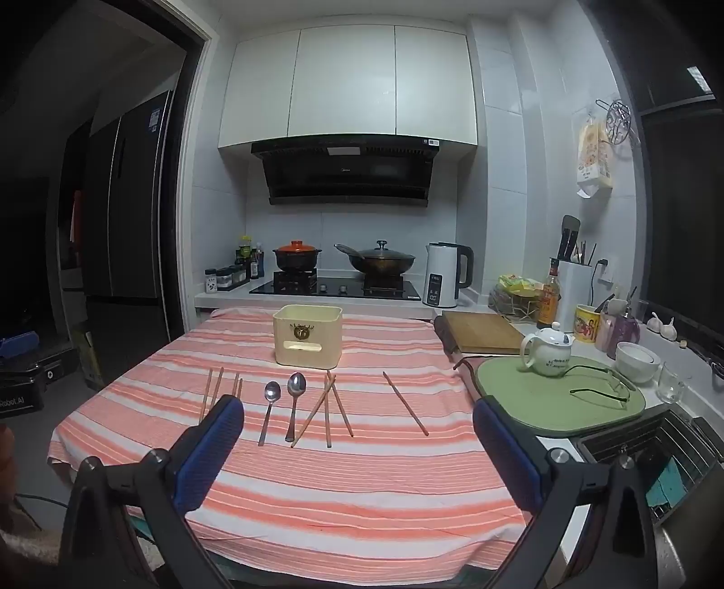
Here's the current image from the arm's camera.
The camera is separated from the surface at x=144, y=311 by 109 centimeters.
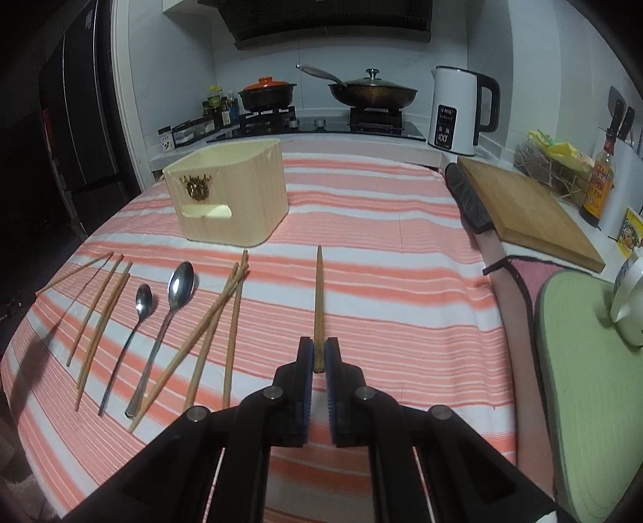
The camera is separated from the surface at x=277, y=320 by 25 centimeters.
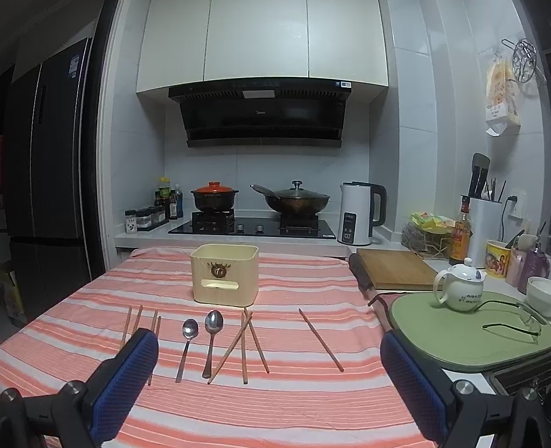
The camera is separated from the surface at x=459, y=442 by 4 centimeters.
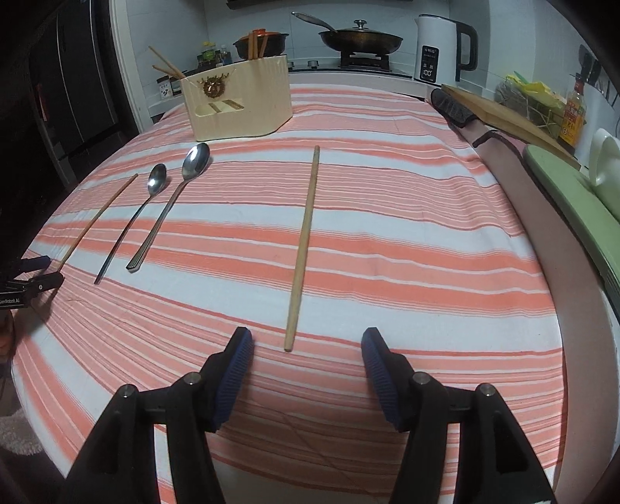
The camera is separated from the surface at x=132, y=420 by 5 centimeters.
